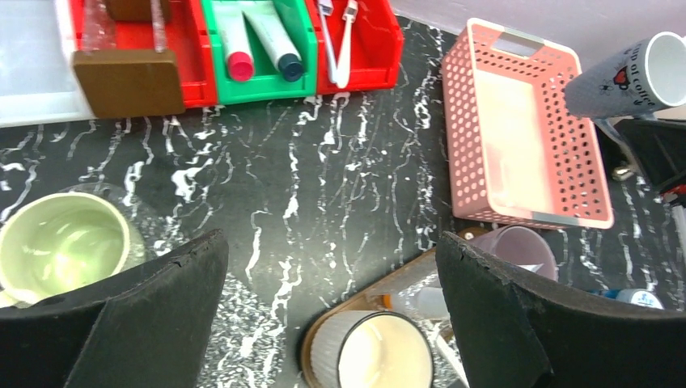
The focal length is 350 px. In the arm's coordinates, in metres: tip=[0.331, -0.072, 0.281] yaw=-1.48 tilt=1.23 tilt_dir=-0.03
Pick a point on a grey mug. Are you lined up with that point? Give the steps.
Grey mug: at (627, 77)
Going straight down, the gripper lands at: (259, 286)
Offset right in the image ≈ 0.293 m
Offset up in the image ≈ 0.176 m
Image right, in the arm's axes = (cos(yaw), sin(yaw)) = (cos(-1.48), sin(-1.48)) = (0.091, -0.996)
Image up, in the arm's axes = (-sin(yaw), cos(yaw)) = (0.996, 0.091)
Move = offset right * image right + offset up * image up = 0.293 * (0.091, -0.996) + 0.176 * (0.996, 0.091) = (0.202, -0.276) m
Goal = tip + move = (0.331, -0.072) + (0.202, -0.276) = (0.533, -0.348) m
Length of the move = sqrt(0.202^2 + (-0.276)^2) = 0.342 m
Lined up (within 0.02 m)? 0.342 >= 0.02, so no
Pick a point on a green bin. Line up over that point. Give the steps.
Green bin: at (260, 90)
Going straight down, the gripper lands at: (259, 286)
Offset right in the image ≈ -0.020 m
Offset up in the image ≈ 0.223 m
Image right, in the arm's axes = (cos(yaw), sin(yaw)) = (cos(-1.48), sin(-1.48)) = (0.091, -0.996)
Image up, in the arm's axes = (-sin(yaw), cos(yaw)) = (0.996, 0.091)
Move = offset right * image right + offset up * image up = -0.020 * (0.091, -0.996) + 0.223 * (0.996, 0.091) = (0.220, 0.040) m
Goal = tip + move = (0.331, -0.072) + (0.220, 0.040) = (0.551, -0.032) m
Length of the move = sqrt(0.220^2 + 0.040^2) = 0.224 m
Lined up to begin with (within 0.02 m)? 0.224 >= 0.02, so no
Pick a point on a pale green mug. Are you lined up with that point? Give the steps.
Pale green mug: at (61, 243)
Going straight down, the gripper lands at: (259, 286)
Offset right in the image ≈ -0.186 m
Offset up in the image ≈ 0.031 m
Image right, in the arm's axes = (cos(yaw), sin(yaw)) = (cos(-1.48), sin(-1.48)) = (0.091, -0.996)
Image up, in the arm's axes = (-sin(yaw), cos(yaw)) = (0.996, 0.091)
Move = offset right * image right + offset up * image up = -0.186 * (0.091, -0.996) + 0.031 * (0.996, 0.091) = (0.014, 0.188) m
Goal = tip + move = (0.331, -0.072) + (0.014, 0.188) = (0.345, 0.116) m
Length of the move = sqrt(0.014^2 + 0.188^2) = 0.189 m
Lined up (within 0.02 m)? 0.189 >= 0.02, so no
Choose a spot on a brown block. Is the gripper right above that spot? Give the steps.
Brown block: at (125, 81)
Going straight down, the gripper lands at: (259, 286)
Offset right in the image ≈ -0.137 m
Offset up in the image ≈ 0.158 m
Image right, in the arm's axes = (cos(yaw), sin(yaw)) = (cos(-1.48), sin(-1.48)) = (0.091, -0.996)
Image up, in the arm's axes = (-sin(yaw), cos(yaw)) = (0.996, 0.091)
Move = offset right * image right + offset up * image up = -0.137 * (0.091, -0.996) + 0.158 * (0.996, 0.091) = (0.145, 0.151) m
Goal = tip + move = (0.331, -0.072) + (0.145, 0.151) = (0.476, 0.079) m
Length of the move = sqrt(0.145^2 + 0.151^2) = 0.209 m
Lined up (within 0.02 m)? 0.209 >= 0.02, so no
